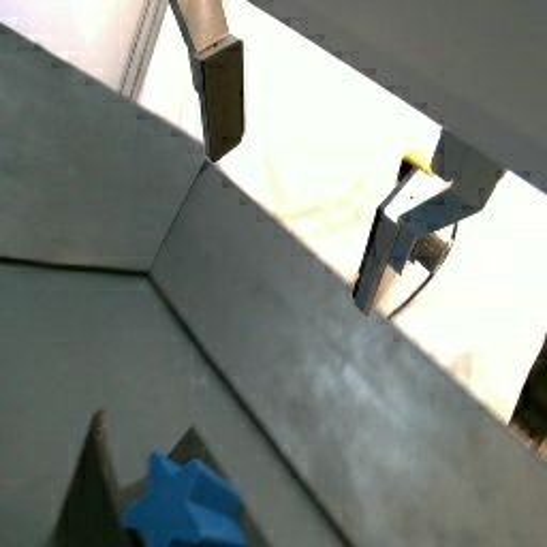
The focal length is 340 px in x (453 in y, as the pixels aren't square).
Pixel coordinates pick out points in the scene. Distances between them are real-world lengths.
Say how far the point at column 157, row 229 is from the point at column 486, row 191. I get 50.6 cm.
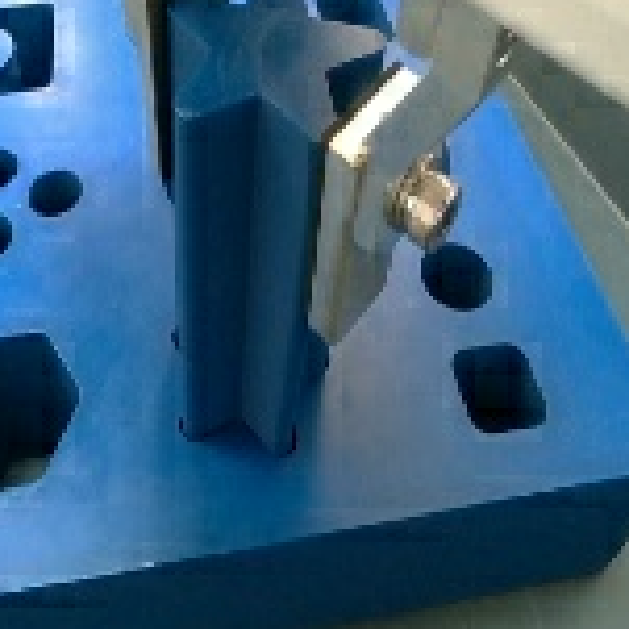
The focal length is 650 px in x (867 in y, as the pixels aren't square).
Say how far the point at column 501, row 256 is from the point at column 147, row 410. I get 11.8 cm.
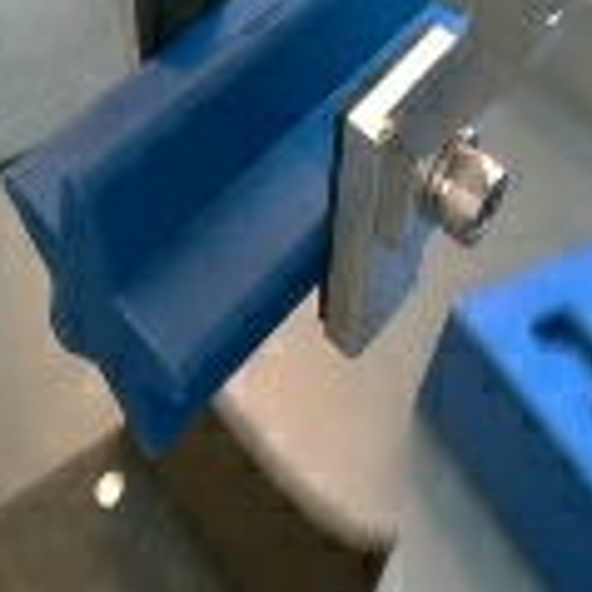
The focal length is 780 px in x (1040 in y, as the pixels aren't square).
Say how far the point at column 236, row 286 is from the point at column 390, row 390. I get 26.7 cm.
